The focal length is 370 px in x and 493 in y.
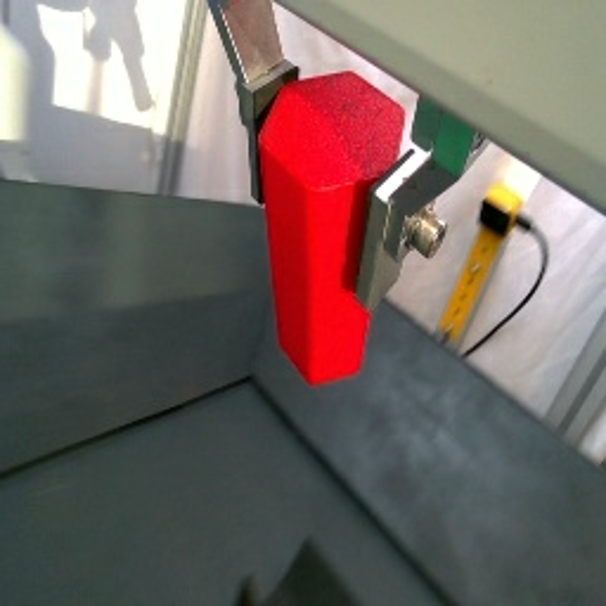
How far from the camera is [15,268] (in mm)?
354

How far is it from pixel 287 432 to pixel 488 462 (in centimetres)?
25.7

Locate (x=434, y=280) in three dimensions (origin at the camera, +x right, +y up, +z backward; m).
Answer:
(0.233, 0.032, -0.624)

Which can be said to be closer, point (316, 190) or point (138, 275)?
point (316, 190)

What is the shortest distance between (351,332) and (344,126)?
0.209ft

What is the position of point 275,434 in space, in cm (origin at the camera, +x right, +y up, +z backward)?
(-2.7, -13.2, -50.7)

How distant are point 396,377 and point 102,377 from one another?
369 mm

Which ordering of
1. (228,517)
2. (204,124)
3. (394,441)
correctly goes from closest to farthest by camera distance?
(228,517), (394,441), (204,124)

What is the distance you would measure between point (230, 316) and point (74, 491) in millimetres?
260

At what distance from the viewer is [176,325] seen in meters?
0.477

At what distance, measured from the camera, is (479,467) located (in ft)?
1.479

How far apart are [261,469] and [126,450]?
0.507ft

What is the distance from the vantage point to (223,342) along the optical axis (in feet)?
1.748

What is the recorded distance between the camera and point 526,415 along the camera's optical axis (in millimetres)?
466

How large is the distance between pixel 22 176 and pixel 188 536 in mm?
447

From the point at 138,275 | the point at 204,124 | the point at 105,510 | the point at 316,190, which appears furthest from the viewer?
the point at 204,124

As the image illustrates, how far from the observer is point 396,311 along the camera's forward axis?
0.561 meters

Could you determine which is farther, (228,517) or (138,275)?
(138,275)

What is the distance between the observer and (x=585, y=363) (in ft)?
1.572

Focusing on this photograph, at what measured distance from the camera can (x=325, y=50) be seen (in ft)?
2.410

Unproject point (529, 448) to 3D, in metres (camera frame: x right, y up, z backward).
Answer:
(0.285, -0.131, -0.449)

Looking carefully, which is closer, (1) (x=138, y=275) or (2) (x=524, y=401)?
(1) (x=138, y=275)

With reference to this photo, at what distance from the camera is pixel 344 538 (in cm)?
42.4
